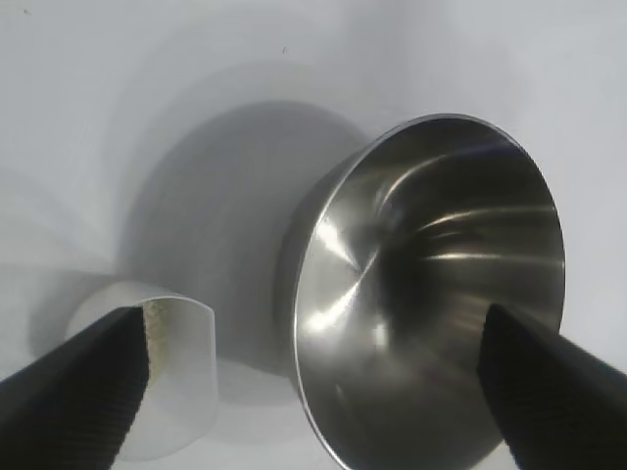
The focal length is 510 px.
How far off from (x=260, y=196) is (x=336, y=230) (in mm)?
57

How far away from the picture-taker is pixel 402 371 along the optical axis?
34.1 centimetres

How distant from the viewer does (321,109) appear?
36.5cm

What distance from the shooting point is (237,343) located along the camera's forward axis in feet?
1.103

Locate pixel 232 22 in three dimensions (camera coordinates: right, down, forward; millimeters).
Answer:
(-56, -129, 328)

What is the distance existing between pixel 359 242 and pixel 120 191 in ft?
0.532

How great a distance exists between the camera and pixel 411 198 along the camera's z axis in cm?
34.2

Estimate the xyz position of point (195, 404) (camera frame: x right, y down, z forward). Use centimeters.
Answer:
(-6.7, 9.9, 27.4)

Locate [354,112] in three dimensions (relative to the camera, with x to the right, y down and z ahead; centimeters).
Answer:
(2.6, -8.2, 37.8)

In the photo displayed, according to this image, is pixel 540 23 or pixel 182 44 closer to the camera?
pixel 182 44

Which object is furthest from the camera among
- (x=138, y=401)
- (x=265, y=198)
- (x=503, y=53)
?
(x=503, y=53)

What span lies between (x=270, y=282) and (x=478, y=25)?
0.912 ft

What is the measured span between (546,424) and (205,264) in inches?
10.18

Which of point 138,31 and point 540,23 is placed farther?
point 540,23

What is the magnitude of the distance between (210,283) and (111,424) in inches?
8.94

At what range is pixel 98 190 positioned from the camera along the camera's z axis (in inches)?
11.35

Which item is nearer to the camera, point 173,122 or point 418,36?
point 173,122

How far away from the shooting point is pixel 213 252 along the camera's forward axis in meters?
0.325

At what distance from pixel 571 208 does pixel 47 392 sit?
50.6 cm

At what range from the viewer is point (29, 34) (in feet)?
0.874

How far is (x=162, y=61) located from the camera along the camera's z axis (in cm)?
30.5

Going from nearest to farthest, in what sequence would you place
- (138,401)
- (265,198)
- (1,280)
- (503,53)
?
(138,401) → (1,280) → (265,198) → (503,53)

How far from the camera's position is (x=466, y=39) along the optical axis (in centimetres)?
42.2
